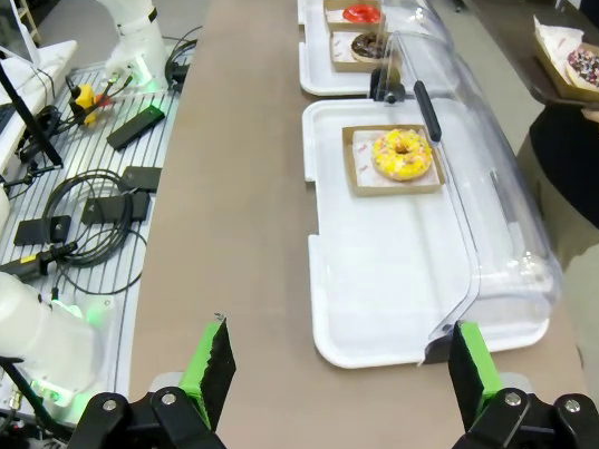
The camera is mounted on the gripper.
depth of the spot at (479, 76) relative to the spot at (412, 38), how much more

about 166.0 cm

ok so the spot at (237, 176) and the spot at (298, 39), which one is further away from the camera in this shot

the spot at (298, 39)

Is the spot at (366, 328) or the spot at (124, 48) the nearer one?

the spot at (366, 328)

